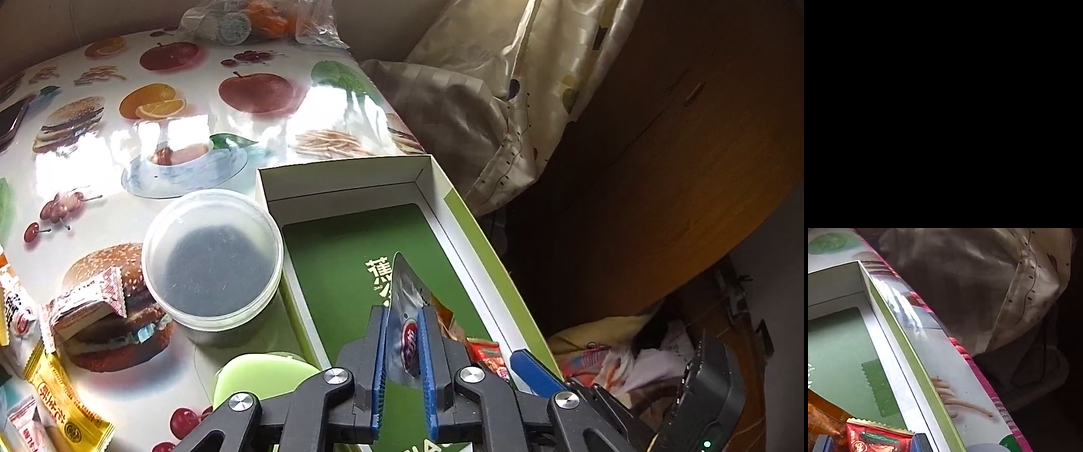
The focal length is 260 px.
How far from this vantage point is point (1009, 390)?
1.971 ft

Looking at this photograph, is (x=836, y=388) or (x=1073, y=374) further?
(x=1073, y=374)

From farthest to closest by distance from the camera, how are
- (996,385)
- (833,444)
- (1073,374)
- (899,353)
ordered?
(1073,374), (996,385), (899,353), (833,444)

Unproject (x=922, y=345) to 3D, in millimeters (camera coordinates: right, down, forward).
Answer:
(-18, 5, 202)

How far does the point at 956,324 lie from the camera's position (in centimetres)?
55.4

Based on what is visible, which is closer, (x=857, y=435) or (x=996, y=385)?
(x=857, y=435)

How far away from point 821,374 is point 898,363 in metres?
0.055

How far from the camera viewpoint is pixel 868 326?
20.7 centimetres

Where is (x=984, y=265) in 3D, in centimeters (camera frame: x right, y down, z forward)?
(8.5, -15.0, 52.0)

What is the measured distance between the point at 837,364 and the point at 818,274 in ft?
0.315

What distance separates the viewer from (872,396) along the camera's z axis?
15.7 cm

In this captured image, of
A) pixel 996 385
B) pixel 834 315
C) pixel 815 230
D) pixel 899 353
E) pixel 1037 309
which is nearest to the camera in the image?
pixel 899 353

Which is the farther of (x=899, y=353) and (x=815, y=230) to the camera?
(x=815, y=230)

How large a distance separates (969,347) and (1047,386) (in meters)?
0.266

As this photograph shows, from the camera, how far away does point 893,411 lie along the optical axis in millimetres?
150

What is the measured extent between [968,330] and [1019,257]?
190 millimetres

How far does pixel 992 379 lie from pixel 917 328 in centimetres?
40.3

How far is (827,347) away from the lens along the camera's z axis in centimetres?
18.8

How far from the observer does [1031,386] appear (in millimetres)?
618

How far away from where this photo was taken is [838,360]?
17.8 cm

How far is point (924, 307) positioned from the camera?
0.240 m

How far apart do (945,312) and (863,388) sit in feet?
1.354

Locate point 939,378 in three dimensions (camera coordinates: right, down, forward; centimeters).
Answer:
(-0.4, 2.6, 17.9)
